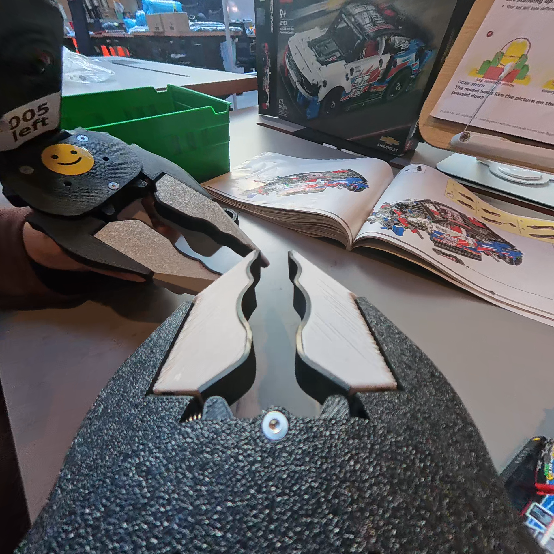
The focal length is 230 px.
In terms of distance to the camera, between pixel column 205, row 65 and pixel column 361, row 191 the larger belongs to pixel column 205, row 65.
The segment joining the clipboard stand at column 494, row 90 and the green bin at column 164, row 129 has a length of 0.447 m.
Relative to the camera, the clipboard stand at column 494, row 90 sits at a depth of 0.315 m.
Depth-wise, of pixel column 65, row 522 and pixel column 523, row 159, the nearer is pixel column 65, row 522.
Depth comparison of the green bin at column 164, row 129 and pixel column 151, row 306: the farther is the green bin at column 164, row 129.
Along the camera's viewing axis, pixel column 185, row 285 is 0.152 m out.
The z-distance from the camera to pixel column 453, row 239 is 0.264 m.
